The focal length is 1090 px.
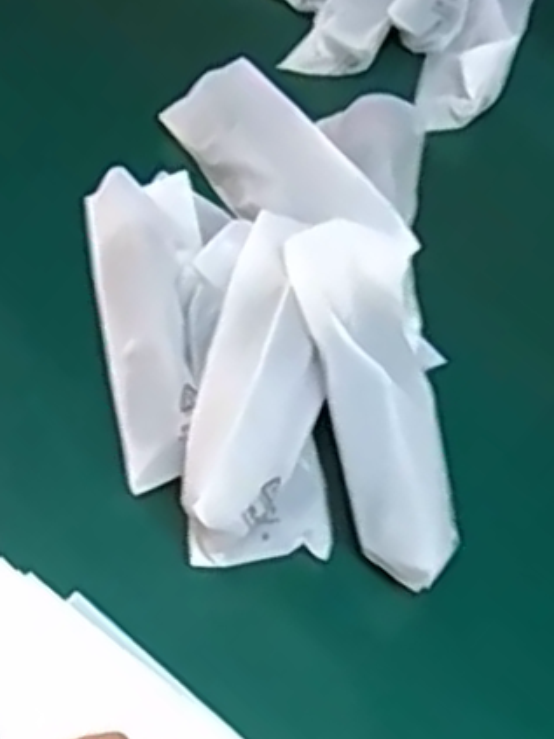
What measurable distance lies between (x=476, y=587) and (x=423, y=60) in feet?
1.009

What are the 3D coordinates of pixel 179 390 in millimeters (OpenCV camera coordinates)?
(-42, 9, 458)

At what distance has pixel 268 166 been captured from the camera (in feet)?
1.692

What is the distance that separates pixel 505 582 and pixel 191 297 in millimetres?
180

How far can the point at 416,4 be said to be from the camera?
1.978ft

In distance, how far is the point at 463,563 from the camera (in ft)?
1.508

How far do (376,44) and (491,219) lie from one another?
110 millimetres

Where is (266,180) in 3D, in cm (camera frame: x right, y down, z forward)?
(-0.6, -8.7, 51.7)

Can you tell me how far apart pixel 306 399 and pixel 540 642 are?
13.5cm

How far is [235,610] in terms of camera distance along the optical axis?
44.7 centimetres

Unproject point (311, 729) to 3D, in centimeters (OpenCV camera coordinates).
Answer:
(1.3, 14.3, 43.0)

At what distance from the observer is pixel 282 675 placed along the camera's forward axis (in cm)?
44.0

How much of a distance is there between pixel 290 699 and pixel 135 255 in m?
0.204

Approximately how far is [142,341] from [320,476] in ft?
0.324

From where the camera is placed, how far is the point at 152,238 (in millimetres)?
492

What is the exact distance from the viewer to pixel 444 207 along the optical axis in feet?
1.967

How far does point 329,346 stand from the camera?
45.3 centimetres

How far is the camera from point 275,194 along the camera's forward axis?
51.1 cm
